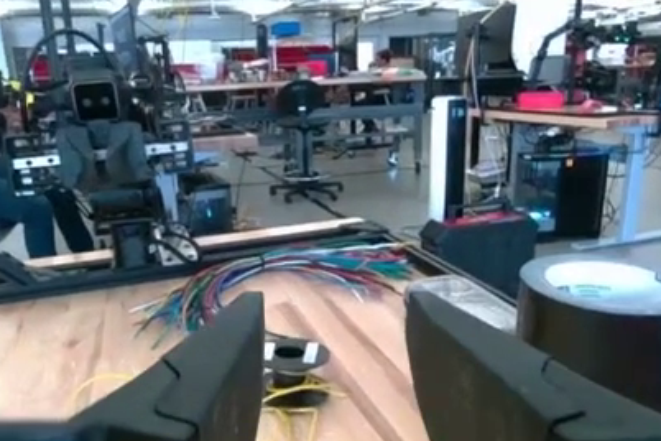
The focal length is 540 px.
**How far is the small black spool from where the fingertips are? Roughly is fine.**
Something like 35 centimetres.

